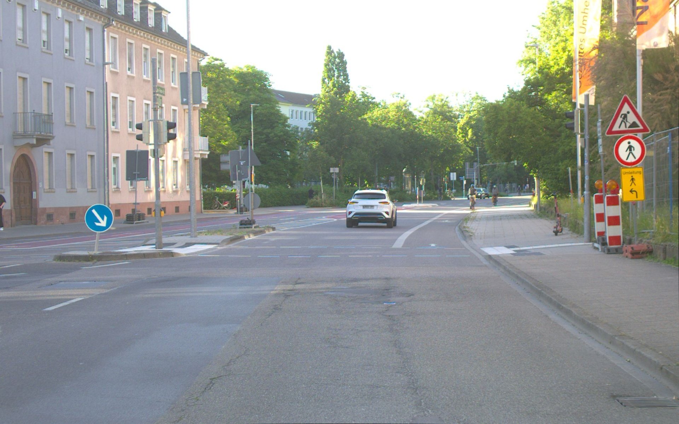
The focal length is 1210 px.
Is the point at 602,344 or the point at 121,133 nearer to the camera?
the point at 602,344

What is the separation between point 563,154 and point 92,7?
26511 millimetres

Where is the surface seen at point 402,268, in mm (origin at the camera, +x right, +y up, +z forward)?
(1204, -1119, 22461)

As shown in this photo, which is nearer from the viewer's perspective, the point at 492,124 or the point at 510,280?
the point at 510,280

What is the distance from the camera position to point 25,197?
55750 mm

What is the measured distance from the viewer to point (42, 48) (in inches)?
2275

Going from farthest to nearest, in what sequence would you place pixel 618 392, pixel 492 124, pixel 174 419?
pixel 492 124 > pixel 618 392 > pixel 174 419

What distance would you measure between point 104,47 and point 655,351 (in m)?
58.0

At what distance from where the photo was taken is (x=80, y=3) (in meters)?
62.0

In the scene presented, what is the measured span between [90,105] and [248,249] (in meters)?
36.7

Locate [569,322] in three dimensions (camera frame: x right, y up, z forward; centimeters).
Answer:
(272, -133, 1414)

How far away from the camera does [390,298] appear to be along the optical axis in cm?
1694

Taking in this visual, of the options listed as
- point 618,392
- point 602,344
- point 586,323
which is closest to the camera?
point 618,392

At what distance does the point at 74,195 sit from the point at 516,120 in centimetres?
2317

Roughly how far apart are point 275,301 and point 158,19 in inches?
2473

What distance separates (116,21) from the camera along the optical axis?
67.6 metres

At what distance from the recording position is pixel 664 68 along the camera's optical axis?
88.1 feet

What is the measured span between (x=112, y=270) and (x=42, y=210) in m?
37.1

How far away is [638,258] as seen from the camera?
22.1 meters

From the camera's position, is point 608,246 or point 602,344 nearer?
point 602,344

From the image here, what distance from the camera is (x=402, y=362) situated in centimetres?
1080

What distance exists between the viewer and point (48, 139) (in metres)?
57.5

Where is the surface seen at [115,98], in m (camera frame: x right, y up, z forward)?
(-12.17, 5.97, 66.59)
